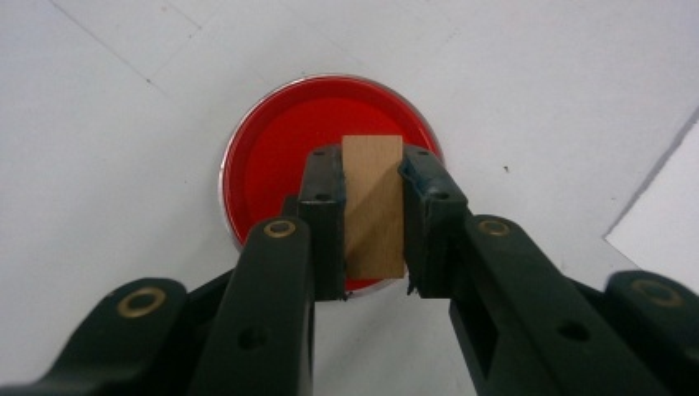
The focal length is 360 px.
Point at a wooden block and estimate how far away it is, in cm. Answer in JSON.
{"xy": [371, 152], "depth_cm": 10.0}
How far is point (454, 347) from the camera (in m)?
0.13
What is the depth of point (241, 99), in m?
0.14
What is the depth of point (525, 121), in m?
0.14
